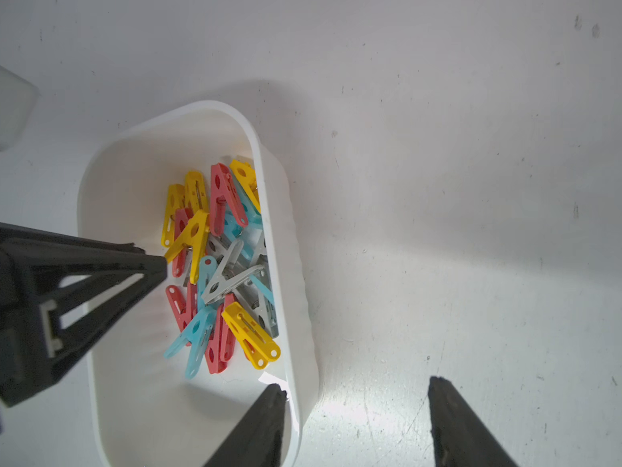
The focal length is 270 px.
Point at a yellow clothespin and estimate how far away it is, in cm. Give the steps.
Location: (175, 199)
Endpoints: (168, 246), (178, 184)
Span in the image = sqrt((178 - 168)^2 + (246 - 184)^2) = 63 px
Real span ≈ 5.5 cm
Depth = focal length * real span / span in the image = 270 * 5.5 / 63 = 23.6 cm
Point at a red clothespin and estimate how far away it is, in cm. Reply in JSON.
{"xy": [225, 198], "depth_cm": 22.6}
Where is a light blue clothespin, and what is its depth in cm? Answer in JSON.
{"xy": [196, 334], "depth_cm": 22.1}
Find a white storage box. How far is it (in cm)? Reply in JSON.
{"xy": [164, 419], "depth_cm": 22.0}
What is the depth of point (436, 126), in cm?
20.3
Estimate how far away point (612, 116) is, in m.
0.178
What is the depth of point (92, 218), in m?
0.212
